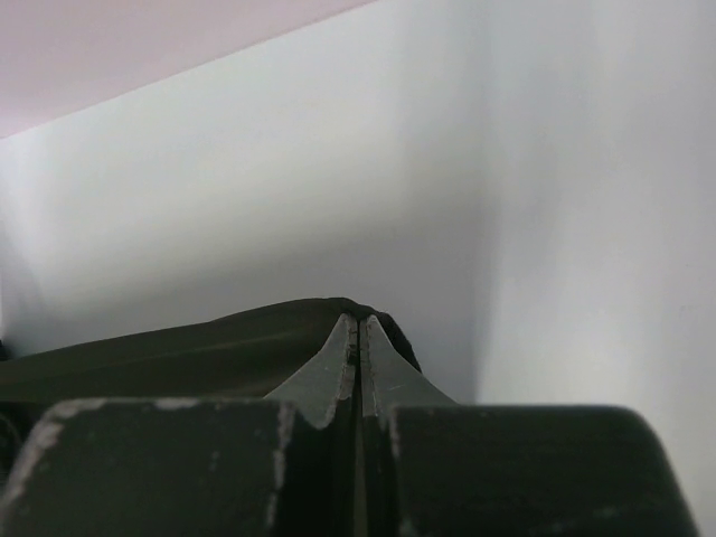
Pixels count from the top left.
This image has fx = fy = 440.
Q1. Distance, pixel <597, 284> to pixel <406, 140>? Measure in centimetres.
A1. Roughly 13.4 cm

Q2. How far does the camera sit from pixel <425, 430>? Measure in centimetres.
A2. Roughly 3.2 cm

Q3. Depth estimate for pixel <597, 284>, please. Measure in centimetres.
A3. Roughly 21.9 cm

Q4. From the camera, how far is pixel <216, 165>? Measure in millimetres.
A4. Roughly 341 mm

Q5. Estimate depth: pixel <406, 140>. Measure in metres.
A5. Roughly 0.264 m

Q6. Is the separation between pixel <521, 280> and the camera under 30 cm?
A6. Yes

